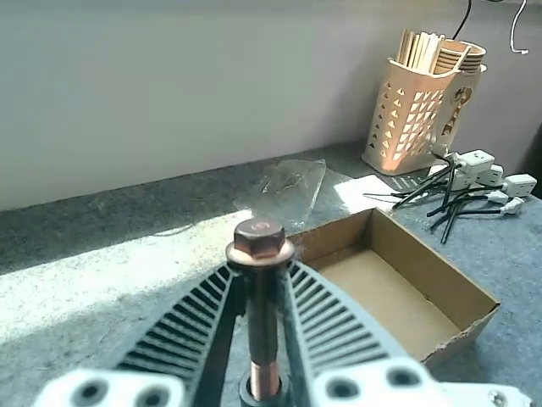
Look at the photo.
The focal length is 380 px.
[request] What distance separates the bolt at (262, 317) from the camera?
[reply] 11.7 cm.
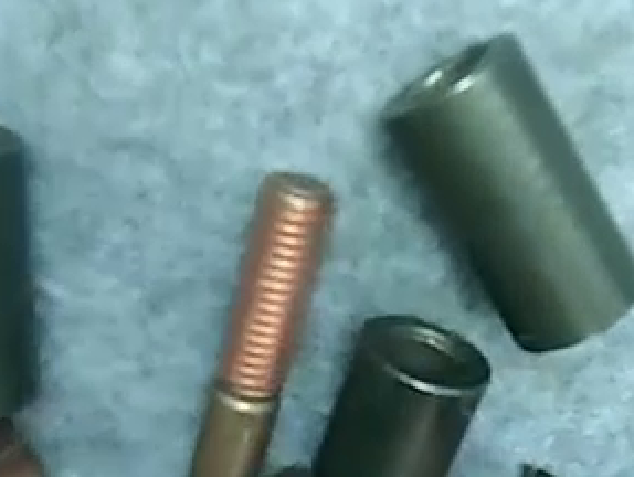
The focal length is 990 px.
[request] What distance separates the short dark metal sleeve at (398, 449) from the camera?
[reply] 12.3 cm.
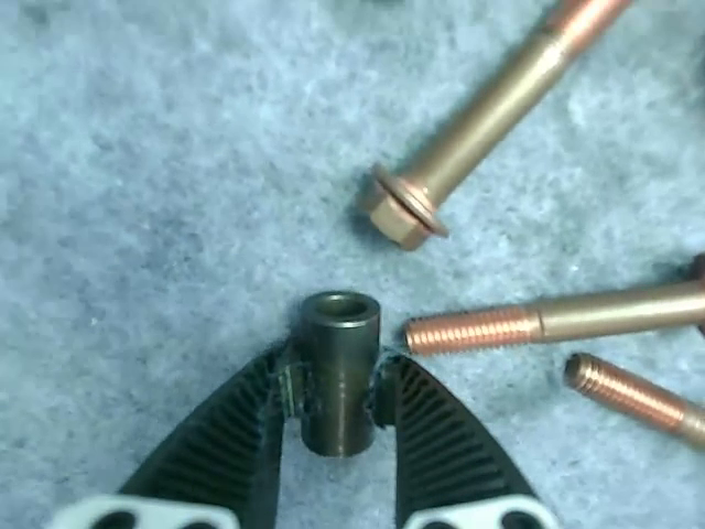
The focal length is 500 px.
[request] What distance separates the grey carpet at (166, 166) from the camera?
[reply] 10.5 cm.
